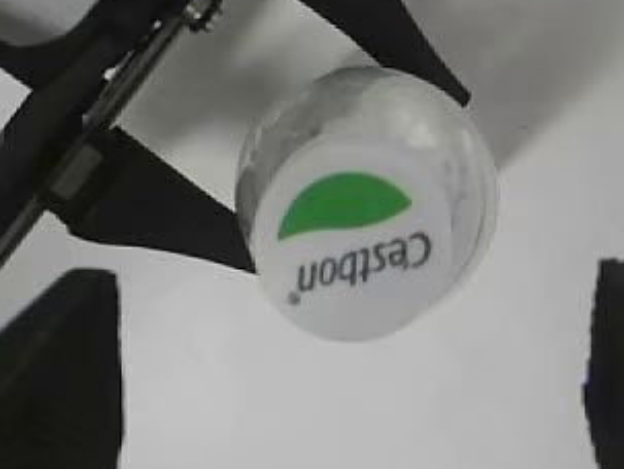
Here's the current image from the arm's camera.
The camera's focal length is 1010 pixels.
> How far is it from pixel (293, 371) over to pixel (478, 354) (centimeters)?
Approximately 6.1 cm.
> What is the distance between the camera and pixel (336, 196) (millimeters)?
Approximately 140 mm.
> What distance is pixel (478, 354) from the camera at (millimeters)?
Approximately 334 mm.
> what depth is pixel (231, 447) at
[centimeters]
Approximately 35.0 cm.
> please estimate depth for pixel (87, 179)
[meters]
Approximately 0.217 m.
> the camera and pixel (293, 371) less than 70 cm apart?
Yep.
